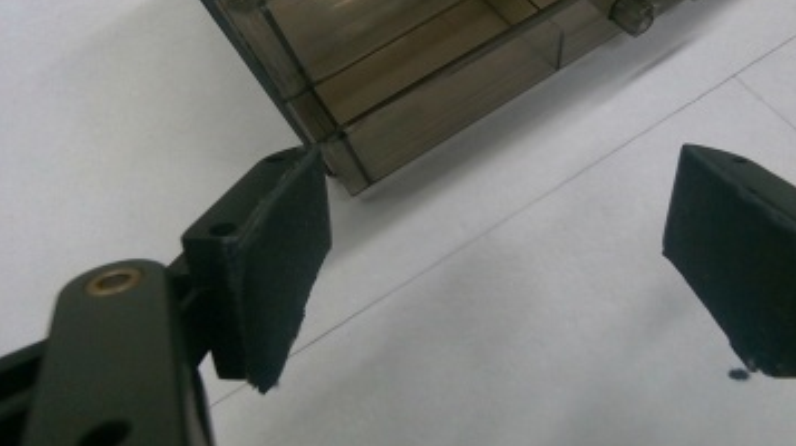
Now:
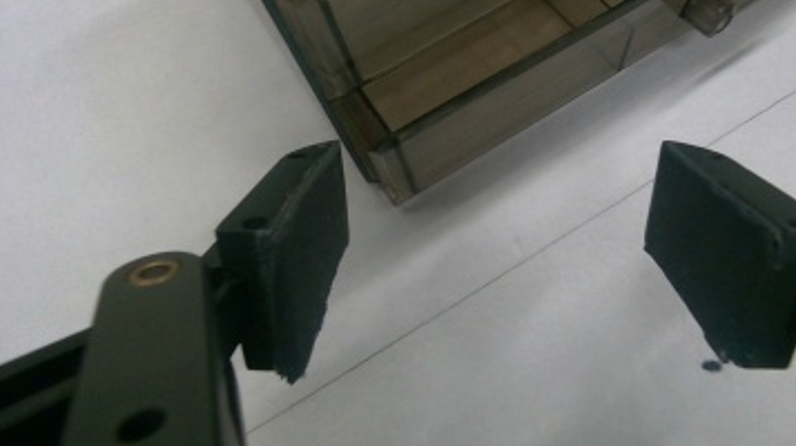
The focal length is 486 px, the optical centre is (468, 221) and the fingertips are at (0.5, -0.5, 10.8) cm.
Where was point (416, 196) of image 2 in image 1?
[371, 187]
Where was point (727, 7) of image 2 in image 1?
[648, 9]
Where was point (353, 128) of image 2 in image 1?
[305, 123]
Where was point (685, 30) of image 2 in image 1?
[617, 32]
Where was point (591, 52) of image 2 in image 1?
[531, 51]
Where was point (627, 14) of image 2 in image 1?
[555, 17]
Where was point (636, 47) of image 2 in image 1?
[573, 48]
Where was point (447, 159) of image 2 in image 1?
[397, 151]
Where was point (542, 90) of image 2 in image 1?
[482, 87]
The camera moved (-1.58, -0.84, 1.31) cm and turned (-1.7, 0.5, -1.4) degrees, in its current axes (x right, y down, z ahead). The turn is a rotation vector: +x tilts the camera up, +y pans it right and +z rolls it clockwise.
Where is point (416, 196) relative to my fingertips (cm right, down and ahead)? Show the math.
Match in image 1: (371, 187)
Lens distortion: small
Without the rotation = (371, 187) rotated by (1.7, -0.5, 1.4) degrees = (367, 170)
Parallax in x = 367 - 416 = -49 px
Pixels from centre = 367 - 468 = -101 px
Depth = (focal length × move right - pixels from centre × move ahead) / parallax = (486 × (-1.58) - (-101) × 1.31) / (-49) = (-767.88 - (-132.31)) / (-49) = -635.57 / (-49) = 13.0 cm
Right of the camera = (x - centre x) × depth / focal length = (416 - 468) × 13.0 / 486 = -1.4 cm
Down from the camera = (y - centre y) × depth / focal length = (196 - 221) × 13.0 / 486 = -0.7 cm
Offset = (right, down, depth) - fingertips = (-1.4, -0.7, 13.0) - (0.5, -0.5, 10.8) = (-1.9, -0.2, 2.2) cm
If I closed now, would that point be between the fingertips? no
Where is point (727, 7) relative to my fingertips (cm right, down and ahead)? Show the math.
Match in image 1: (648, 9)
Lens distortion: small
Without the rotation = (648, 9) rotated by (1.7, -0.5, 1.4) degrees = (651, -3)
Parallax in x = 651 - 727 = -76 px
Pixels from centre = 651 - 468 = 183 px
Depth = (focal length × move right - pixels from centre × move ahead) / parallax = (486 × (-1.58) - 183 × 1.31) / (-76) = (-767.88 - 239.73) / (-76) = -1007.61 / (-76) = 13.3 cm
Right of the camera = (x - centre x) × depth / focal length = (727 - 468) × 13.3 / 486 = 7.1 cm
Down from the camera = (y - centre y) × depth / focal length = (7 - 221) × 13.3 / 486 = -5.9 cm
Offset = (right, down, depth) - fingertips = (7.1, -5.9, 13.3) - (0.5, -0.5, 10.8) = (6.6, -5.4, 2.5) cm
If I closed now, would that point be between the fingertips? no
